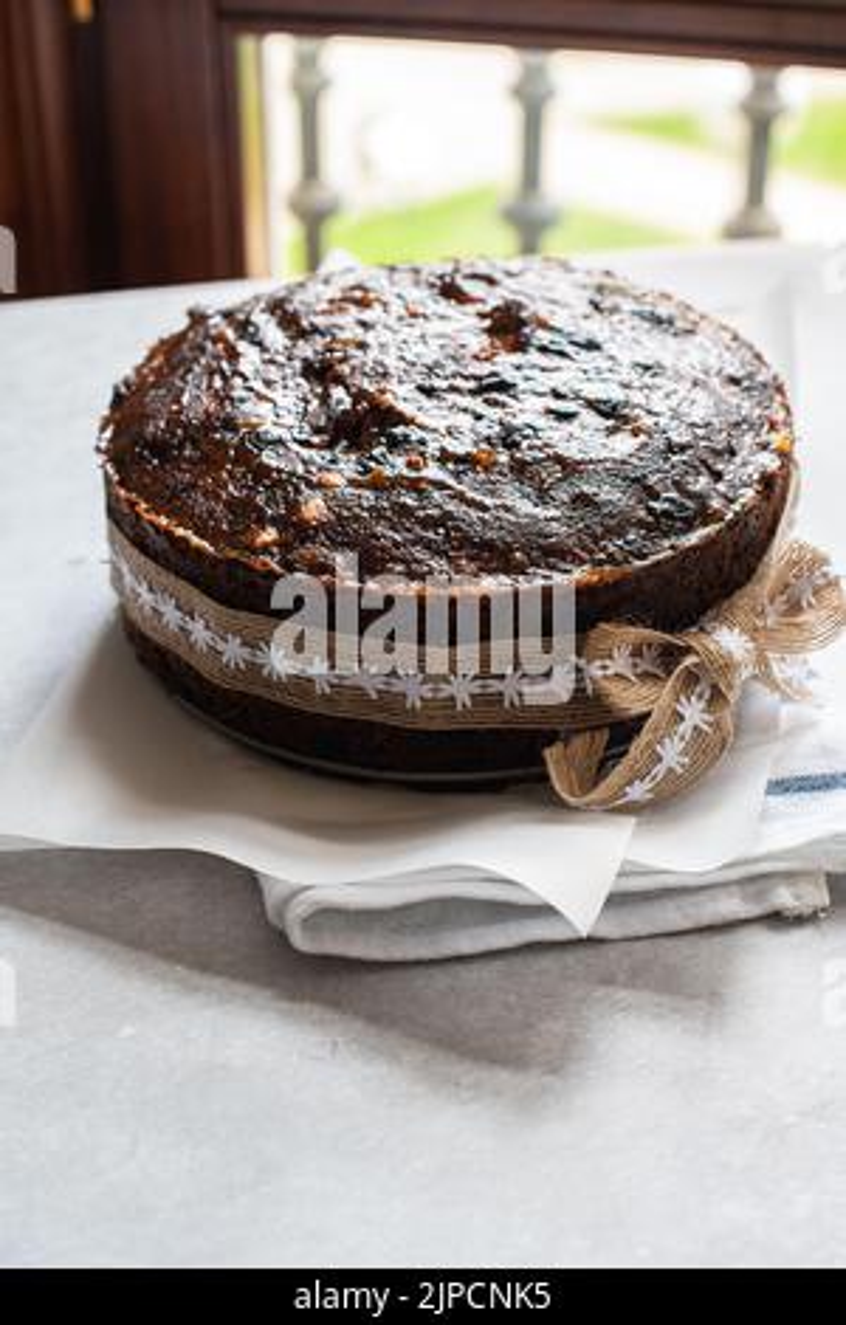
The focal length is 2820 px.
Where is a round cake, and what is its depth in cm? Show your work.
Position in the image: (435, 480)
Endpoints: (114, 537), (791, 418)
Apparent size = √((791 − 114)² + (537 − 418)²) = 687 px
Actual size ≈ 22.5 cm
Distance from the camera = focal length × actual size ÷ apparent size = 2820 × 22.5 ÷ 687 = 92.4 cm
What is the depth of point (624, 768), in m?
0.892
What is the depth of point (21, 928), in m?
0.891
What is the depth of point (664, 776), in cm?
89.8
